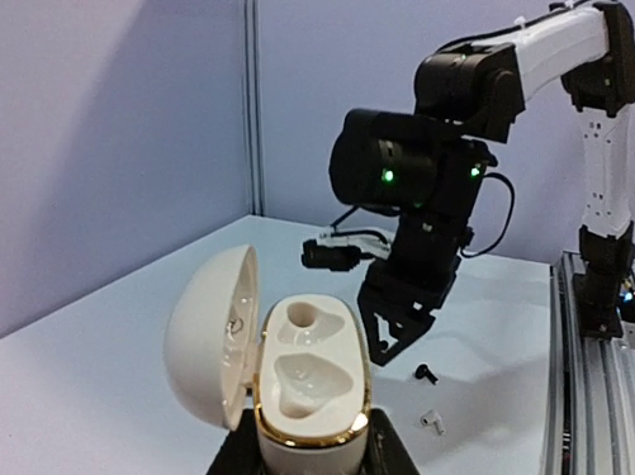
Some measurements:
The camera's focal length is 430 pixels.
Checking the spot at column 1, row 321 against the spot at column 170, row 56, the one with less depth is the spot at column 1, row 321.
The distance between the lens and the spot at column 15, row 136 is 50.6 cm.
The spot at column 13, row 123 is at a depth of 49.8 cm.
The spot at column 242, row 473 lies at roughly 7.1 cm from the camera.
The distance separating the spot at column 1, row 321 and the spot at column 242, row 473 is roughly 65.8 cm.
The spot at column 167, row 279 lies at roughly 72.8 cm from the camera.
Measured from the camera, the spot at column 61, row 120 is 57.3 cm away.
